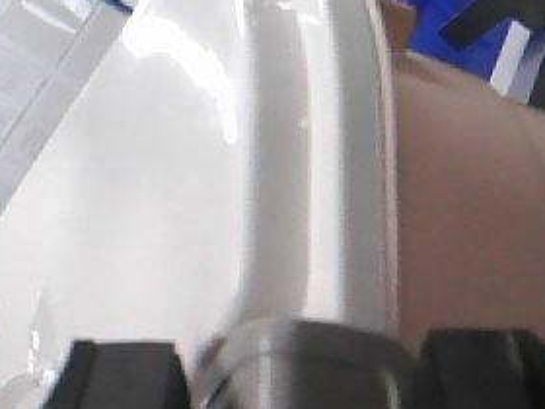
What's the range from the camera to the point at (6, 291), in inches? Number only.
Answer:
11.4
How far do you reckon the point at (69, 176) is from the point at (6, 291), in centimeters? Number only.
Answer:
4.5
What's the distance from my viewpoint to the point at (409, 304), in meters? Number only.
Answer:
0.139
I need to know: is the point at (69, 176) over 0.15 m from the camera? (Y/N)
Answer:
Y
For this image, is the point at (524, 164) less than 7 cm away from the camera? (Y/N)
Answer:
N
